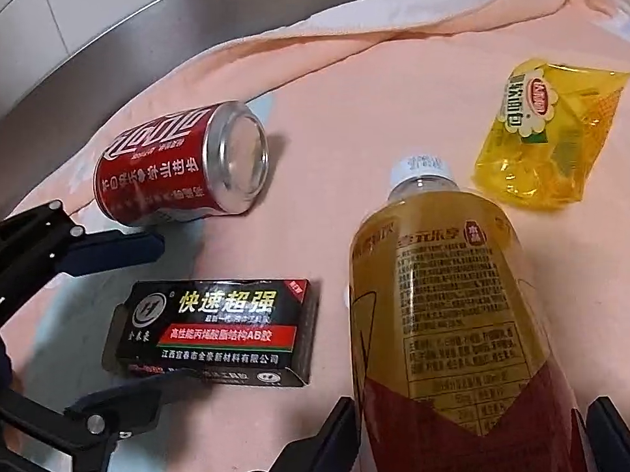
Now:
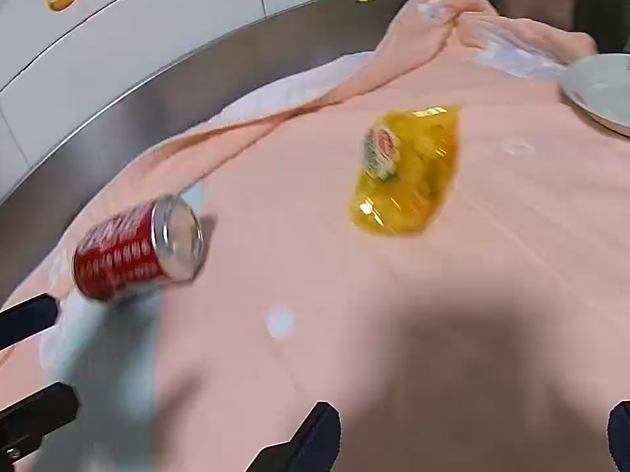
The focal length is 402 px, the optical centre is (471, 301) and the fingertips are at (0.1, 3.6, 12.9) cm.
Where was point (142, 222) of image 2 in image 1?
[192, 131]
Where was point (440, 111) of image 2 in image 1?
[595, 73]
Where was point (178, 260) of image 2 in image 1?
[232, 186]
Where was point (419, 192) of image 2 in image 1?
[558, 163]
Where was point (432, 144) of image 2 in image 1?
[582, 110]
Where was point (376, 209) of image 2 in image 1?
[509, 171]
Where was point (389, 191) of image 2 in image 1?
[526, 153]
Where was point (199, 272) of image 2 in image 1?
[256, 206]
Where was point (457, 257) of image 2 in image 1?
[598, 253]
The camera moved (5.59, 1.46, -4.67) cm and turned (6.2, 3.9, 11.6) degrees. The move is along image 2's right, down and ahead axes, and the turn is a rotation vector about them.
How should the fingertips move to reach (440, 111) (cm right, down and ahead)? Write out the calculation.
Same point in image 1: (595, 73)
Lens distortion: too large to triangulate
Depth by eye ≈ 25.2 cm
Right of the camera ≈ -2.1 cm
Down from the camera ≈ -13.0 cm
From the fingertips = (right, down, depth) - fingertips = (-2.1, -13.0, 25.2) - (0.1, 3.6, 12.9) = (-2.2, -16.6, 12.3) cm
Would the fingertips close on that exact spot? no
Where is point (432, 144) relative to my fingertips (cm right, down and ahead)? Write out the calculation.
Same point in image 1: (582, 110)
Lens distortion: too large to triangulate
Depth by eye ≈ 25.1 cm
Right of the camera ≈ -2.6 cm
Down from the camera ≈ -10.3 cm
From the fingertips = (right, down, depth) - fingertips = (-2.6, -10.3, 25.1) - (0.1, 3.6, 12.9) = (-2.7, -13.9, 12.2) cm
Would the fingertips close on that exact spot? no
